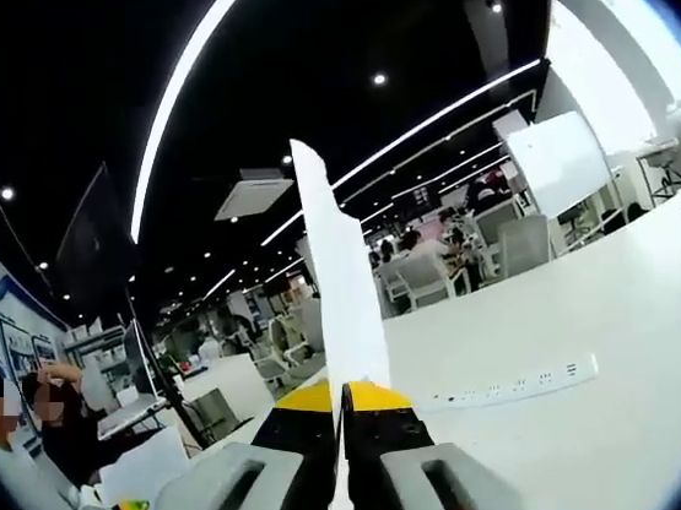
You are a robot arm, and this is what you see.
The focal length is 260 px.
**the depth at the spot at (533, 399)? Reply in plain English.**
The camera is 0.23m from the spot at (533, 399).

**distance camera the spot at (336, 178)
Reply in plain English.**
About 4.53m.

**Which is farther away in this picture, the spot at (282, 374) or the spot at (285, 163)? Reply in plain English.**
The spot at (285, 163).

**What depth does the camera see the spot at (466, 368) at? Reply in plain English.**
Depth: 0.41m.

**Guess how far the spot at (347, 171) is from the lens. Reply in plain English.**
4.43m from the camera.

